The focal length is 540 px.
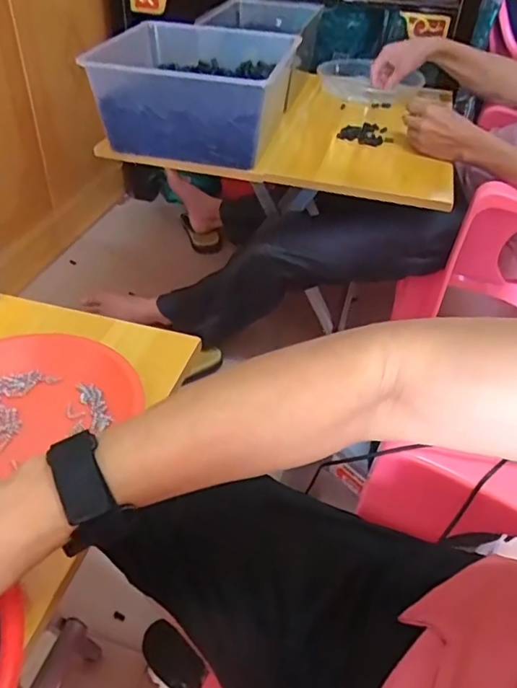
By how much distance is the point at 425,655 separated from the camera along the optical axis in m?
0.34

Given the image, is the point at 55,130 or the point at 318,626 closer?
the point at 318,626

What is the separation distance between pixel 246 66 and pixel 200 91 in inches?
10.84

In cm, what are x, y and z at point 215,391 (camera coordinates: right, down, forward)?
(-2.4, 2.7, 30.2)

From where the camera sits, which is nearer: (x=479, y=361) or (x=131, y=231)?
(x=479, y=361)

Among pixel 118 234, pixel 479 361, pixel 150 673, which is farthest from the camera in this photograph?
pixel 118 234

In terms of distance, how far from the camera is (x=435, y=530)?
47.6 centimetres

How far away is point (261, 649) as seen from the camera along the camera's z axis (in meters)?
0.45

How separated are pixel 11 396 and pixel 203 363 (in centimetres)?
72.8

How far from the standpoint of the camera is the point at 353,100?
1.16 metres

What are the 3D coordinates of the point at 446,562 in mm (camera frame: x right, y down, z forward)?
(164, 191, 474)

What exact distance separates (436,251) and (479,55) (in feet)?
1.52

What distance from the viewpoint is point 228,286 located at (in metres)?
1.16

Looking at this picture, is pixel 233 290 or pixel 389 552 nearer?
pixel 389 552

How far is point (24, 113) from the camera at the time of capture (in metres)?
1.33

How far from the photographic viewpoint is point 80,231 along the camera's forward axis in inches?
66.71

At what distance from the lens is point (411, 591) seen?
46.6 centimetres

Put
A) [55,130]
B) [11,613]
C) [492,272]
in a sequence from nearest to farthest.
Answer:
[11,613]
[492,272]
[55,130]

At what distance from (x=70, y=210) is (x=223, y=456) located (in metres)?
1.49

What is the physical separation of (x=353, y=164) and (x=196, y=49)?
484 millimetres

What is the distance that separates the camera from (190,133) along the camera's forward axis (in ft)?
2.81

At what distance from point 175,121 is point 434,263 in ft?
1.69

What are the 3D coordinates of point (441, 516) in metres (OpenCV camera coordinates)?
(0.158, 0.149, 0.469)
